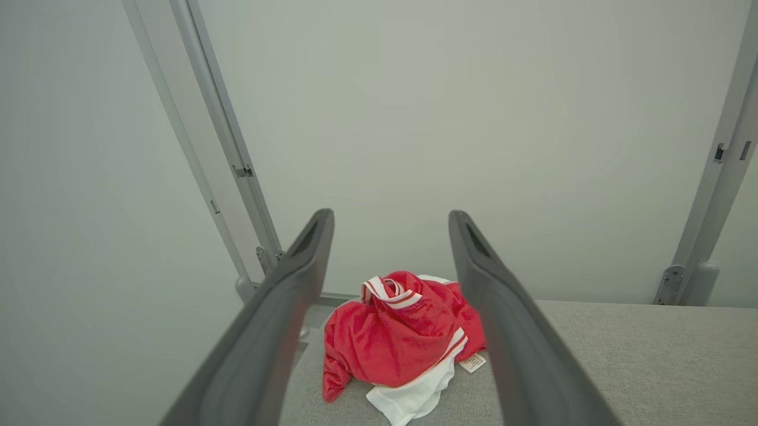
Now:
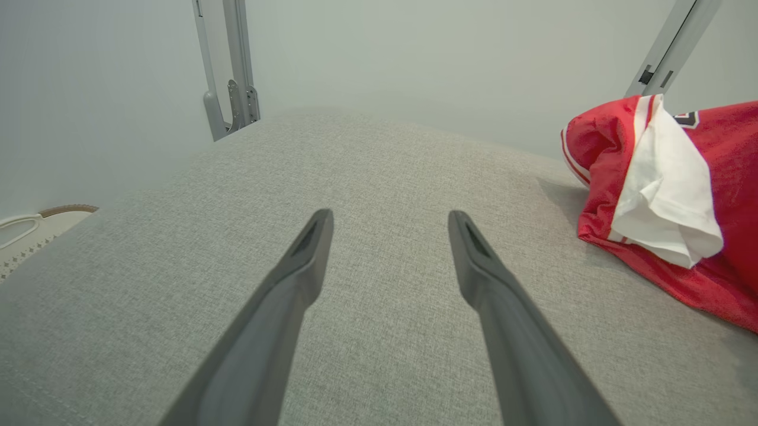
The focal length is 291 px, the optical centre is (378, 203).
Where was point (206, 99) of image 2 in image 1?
[238, 286]
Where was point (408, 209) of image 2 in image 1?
out of view
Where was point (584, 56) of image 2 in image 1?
[640, 152]
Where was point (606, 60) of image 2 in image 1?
[667, 150]
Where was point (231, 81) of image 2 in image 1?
[258, 248]
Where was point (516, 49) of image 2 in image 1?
[557, 162]
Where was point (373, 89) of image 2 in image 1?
[406, 228]
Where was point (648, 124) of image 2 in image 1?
out of view
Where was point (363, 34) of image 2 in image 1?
[383, 182]
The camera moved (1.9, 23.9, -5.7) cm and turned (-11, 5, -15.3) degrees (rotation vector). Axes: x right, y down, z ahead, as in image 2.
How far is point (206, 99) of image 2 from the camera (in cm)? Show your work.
Match in image 1: (238, 286)
Lens distortion: small
With the camera's turn undone = (238, 286) rotated by (11, -5, 15.3) degrees = (199, 188)
Disparity in y = 188 - 99 = 89 px
Pixels from centre = 188 - 203 = -15 px
Depth = (focal length · move down - pixels from centre · move ahead) / disparity = (291 · 23.9 - (-15) · (-5.7)) / 89 = (6954.9 - 85.5) / 89 = 6869.4 / 89 = 77.2 cm
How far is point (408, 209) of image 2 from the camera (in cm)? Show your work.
Match in image 1: out of view, so can't triangulate
Depth ≈ 28.6 cm
